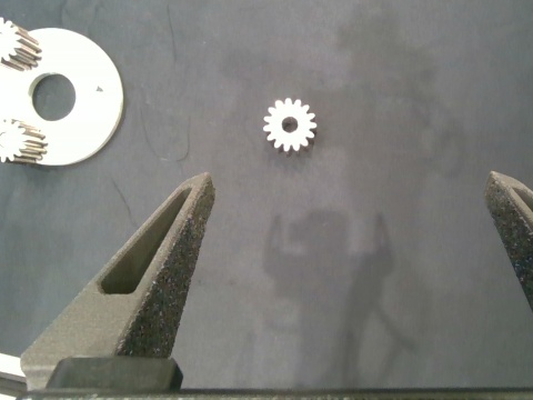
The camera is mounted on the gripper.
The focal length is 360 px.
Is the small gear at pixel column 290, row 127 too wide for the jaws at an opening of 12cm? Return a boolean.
False

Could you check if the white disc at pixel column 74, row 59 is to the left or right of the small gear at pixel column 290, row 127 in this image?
Left.

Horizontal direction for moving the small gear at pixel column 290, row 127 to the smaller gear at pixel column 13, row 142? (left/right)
Left.

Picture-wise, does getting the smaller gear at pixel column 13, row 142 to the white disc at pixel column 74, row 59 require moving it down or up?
Up.

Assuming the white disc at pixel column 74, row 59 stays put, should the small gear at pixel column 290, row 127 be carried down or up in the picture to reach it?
Up.

